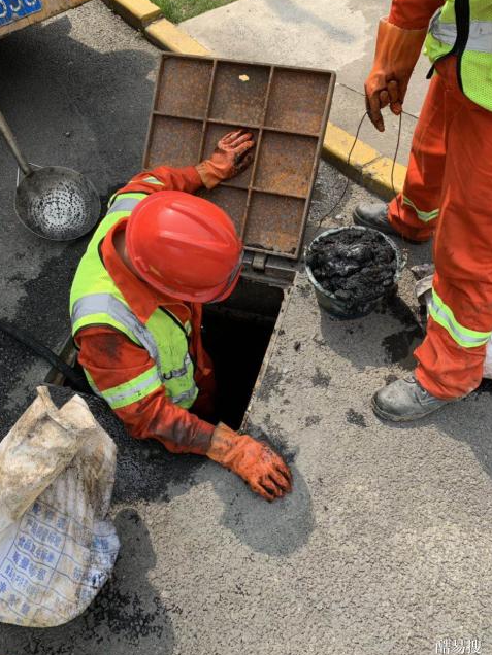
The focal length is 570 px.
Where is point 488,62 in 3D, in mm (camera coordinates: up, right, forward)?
(992, 905, 2117)

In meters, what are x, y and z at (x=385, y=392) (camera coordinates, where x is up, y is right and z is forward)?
(-0.33, 0.70, 2.89)

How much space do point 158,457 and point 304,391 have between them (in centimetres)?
83

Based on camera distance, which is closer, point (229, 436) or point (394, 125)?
point (229, 436)

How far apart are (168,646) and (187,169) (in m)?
2.45

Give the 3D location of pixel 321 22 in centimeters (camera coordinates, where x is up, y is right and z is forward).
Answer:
(284, 70, 525)

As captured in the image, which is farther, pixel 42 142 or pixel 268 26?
pixel 268 26

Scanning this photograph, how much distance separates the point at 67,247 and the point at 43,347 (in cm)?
84

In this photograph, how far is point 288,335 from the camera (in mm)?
3226

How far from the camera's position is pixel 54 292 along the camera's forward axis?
143 inches

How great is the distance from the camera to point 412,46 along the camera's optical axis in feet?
9.26

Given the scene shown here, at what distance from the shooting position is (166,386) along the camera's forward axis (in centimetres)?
293

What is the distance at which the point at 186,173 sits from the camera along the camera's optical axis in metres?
3.31

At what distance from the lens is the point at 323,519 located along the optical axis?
266 centimetres

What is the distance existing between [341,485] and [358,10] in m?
4.62

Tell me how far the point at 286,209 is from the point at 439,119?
973mm

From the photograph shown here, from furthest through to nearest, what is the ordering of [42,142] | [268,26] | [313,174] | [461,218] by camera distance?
[268,26] > [42,142] > [313,174] > [461,218]

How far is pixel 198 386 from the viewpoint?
3470 millimetres

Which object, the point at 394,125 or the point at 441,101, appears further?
the point at 394,125

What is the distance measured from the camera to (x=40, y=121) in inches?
178

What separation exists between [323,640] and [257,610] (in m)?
0.30

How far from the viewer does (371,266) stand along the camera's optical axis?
10.1ft

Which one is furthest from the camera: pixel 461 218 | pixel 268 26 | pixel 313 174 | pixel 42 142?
pixel 268 26
